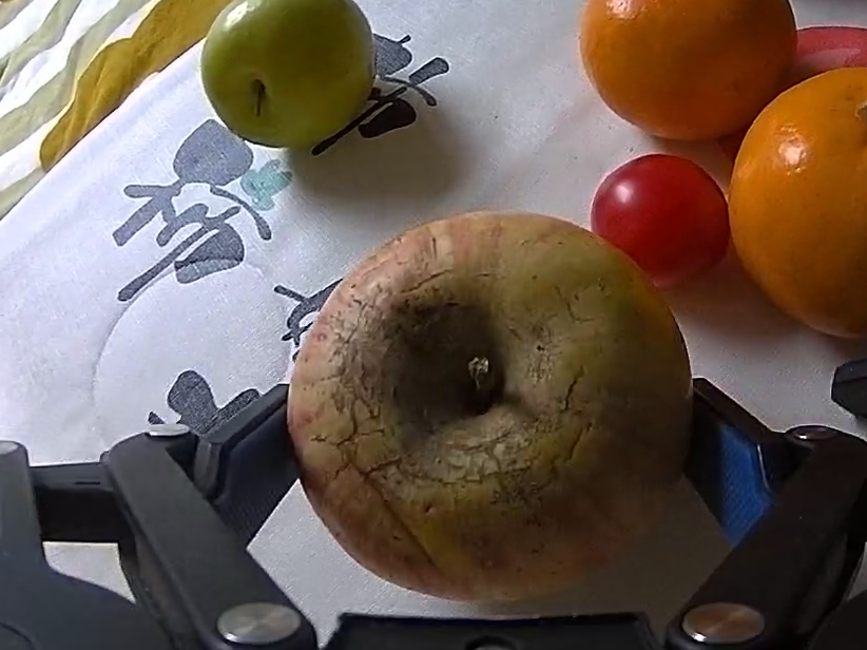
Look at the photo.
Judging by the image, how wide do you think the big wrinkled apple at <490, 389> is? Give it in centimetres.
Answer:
around 6.4 centimeters
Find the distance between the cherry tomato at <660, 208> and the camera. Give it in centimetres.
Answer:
around 17.3 centimeters
